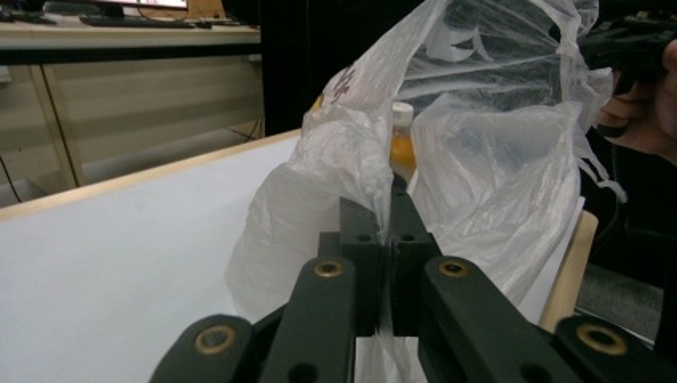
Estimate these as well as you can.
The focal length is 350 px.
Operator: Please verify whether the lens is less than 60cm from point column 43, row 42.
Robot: No.
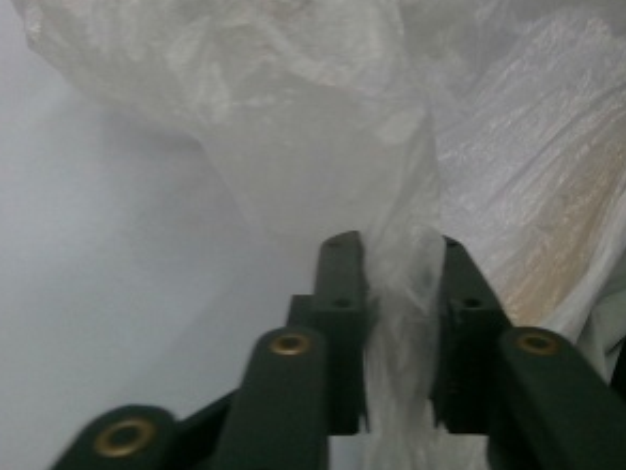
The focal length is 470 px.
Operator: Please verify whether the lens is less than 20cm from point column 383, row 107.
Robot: Yes.
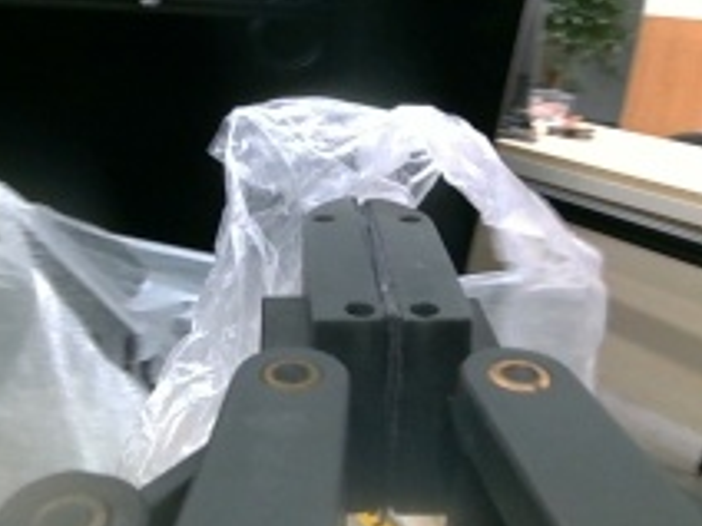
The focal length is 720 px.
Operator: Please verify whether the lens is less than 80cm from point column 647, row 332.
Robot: No.
